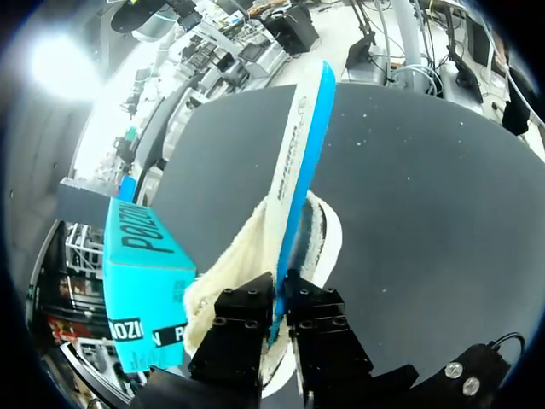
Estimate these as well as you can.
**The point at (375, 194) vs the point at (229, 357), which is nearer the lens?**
The point at (229, 357).

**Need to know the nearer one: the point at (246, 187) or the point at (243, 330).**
The point at (243, 330).

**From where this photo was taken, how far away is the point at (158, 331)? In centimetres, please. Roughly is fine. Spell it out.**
Twenty-one centimetres.

